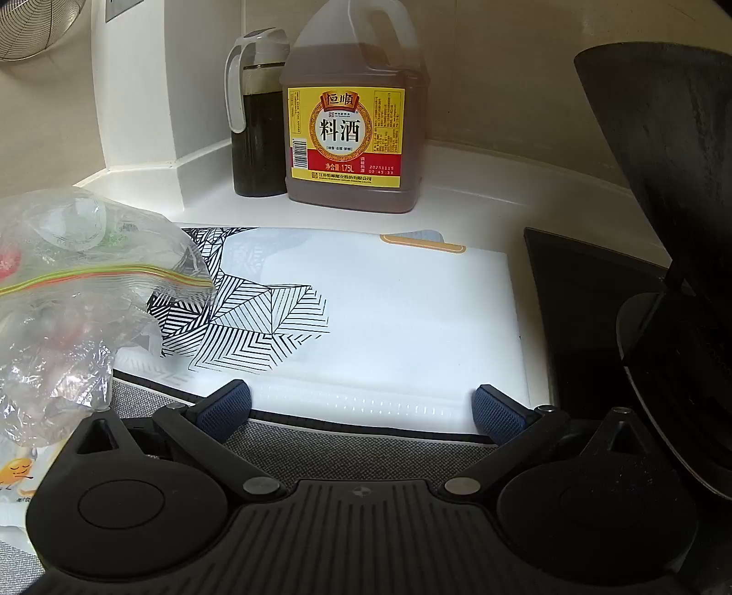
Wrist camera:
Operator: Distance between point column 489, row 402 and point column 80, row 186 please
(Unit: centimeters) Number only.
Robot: 47.3
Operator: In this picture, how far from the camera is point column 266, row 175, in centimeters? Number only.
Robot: 34.5
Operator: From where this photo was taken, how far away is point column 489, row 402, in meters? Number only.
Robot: 0.112
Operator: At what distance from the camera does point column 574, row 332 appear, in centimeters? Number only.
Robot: 18.9
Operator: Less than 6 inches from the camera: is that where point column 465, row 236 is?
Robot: no
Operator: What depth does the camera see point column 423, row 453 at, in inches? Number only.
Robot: 4.5
